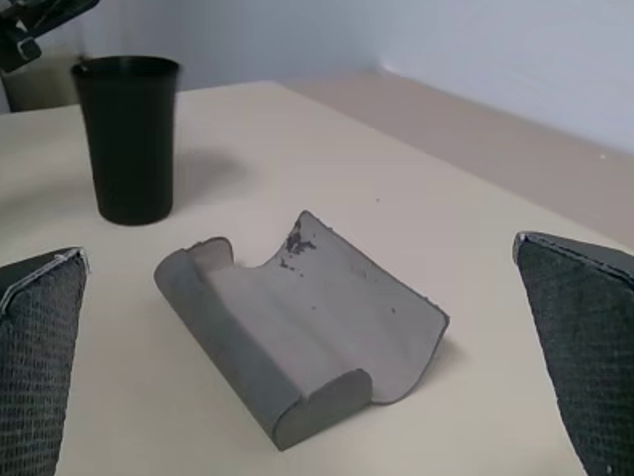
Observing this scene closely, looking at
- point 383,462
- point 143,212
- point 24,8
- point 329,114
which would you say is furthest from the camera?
point 329,114

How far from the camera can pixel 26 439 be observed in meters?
0.071

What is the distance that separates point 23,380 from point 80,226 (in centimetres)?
42.7

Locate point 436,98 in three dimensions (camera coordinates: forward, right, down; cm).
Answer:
(85.2, 15.4, -18.3)

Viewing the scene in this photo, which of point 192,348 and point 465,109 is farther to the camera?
point 465,109

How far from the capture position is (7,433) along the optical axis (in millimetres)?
66

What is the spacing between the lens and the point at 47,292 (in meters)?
0.080

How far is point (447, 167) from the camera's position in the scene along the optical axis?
63.5cm

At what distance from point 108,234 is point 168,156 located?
7.6cm

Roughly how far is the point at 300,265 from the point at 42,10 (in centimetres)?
24.2

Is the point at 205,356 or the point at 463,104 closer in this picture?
the point at 205,356

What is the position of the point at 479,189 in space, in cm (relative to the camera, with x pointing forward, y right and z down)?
(58.9, 14.4, -4.3)

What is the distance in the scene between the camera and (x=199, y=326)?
0.354 m

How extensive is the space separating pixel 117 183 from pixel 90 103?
2.52 inches

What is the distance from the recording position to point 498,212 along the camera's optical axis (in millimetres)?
548

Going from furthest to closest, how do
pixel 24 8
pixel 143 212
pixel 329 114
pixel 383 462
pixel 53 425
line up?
pixel 329 114 → pixel 143 212 → pixel 24 8 → pixel 383 462 → pixel 53 425

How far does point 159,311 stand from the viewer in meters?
0.387

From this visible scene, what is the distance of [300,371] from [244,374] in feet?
0.105

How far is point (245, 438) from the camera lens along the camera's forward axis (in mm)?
306

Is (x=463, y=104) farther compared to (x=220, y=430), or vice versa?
(x=463, y=104)

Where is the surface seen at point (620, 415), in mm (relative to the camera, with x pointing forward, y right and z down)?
(79, 35, 21)

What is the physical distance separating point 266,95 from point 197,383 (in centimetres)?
55.9

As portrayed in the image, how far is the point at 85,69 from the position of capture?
46.1 centimetres
